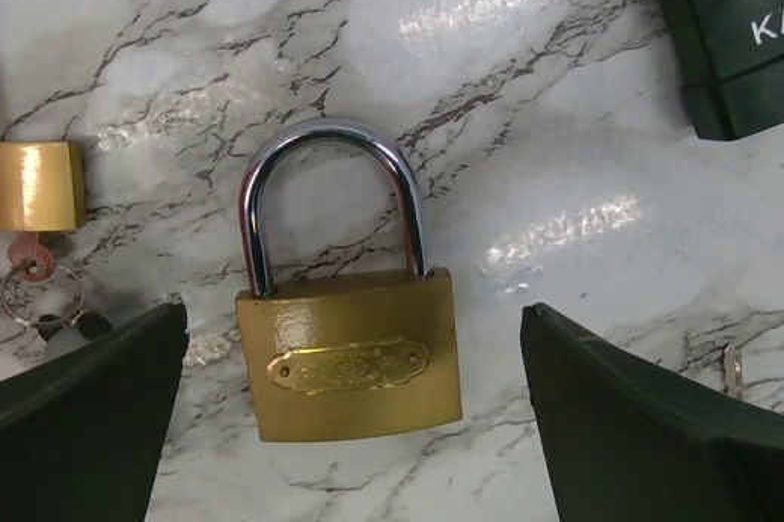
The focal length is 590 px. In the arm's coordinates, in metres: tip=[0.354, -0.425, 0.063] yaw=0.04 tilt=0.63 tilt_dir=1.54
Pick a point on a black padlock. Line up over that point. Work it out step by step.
Black padlock: pixel (760, 12)
Going straight down, the gripper lands at: (351, 274)
Gap right in the picture ≈ 0.105 m
Gap up in the picture ≈ 0.074 m
Picture right, in the arm's axes = (cos(yaw), sin(yaw)) = (cos(0.04), sin(0.04)) = (0.999, 0.040)
Picture up, in the arm's axes = (-sin(yaw), cos(yaw)) = (-0.040, 0.999)
Move = gap right × picture right + gap up × picture up = 0.105 × (0.999, 0.040) + 0.074 × (-0.040, 0.999) = (0.102, 0.078) m
Target = tip + move = (0.354, -0.425) + (0.102, 0.078) = (0.456, -0.347) m
Distance to move = √(0.102² + 0.078²) = 0.128 m
Lined up already (within 0.02 m)? 0.128 ≥ 0.02, so no
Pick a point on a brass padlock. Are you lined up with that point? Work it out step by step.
Brass padlock: pixel (352, 353)
Going straight down, the gripper lands at: (351, 274)
Gap right in the picture ≈ -0.001 m
Gap up in the picture ≈ -0.023 m
Picture right, in the arm's axes = (cos(yaw), sin(yaw)) = (cos(0.04), sin(0.04)) = (0.999, 0.040)
Picture up, in the arm's axes = (-sin(yaw), cos(yaw)) = (-0.040, 0.999)
Move = gap right × picture right + gap up × picture up = -0.001 × (0.999, 0.040) + (-0.023) × (-0.040, 0.999) = (0.000, -0.023) m
Target = tip + move = (0.354, -0.425) + (0.000, -0.023) = (0.354, -0.448) m
Distance to move = √(0.000² + (-0.023)²) = 0.023 m
Lined up (within 0.02 m)? 0.023 ≥ 0.02, so no
